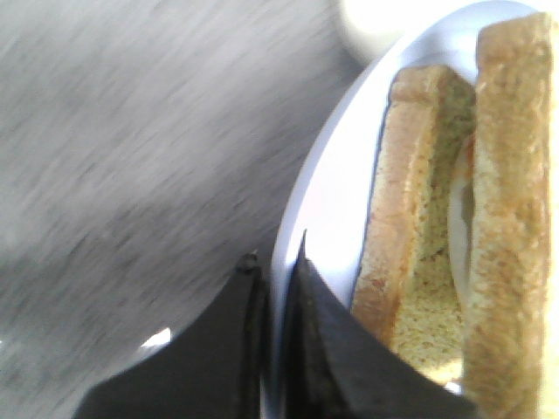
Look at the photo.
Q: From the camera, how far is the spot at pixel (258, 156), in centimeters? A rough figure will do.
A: Somewhere near 19 centimeters.
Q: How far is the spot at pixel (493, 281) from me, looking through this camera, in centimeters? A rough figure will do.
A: Depth: 12 centimeters.
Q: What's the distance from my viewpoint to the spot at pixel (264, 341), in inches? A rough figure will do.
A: I'd estimate 4 inches.
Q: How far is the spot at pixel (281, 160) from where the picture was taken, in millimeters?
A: 199 millimeters, roughly.
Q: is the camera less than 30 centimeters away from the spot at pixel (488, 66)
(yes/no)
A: Yes
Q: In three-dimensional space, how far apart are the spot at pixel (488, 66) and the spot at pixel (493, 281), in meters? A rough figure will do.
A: Looks like 0.06 meters.
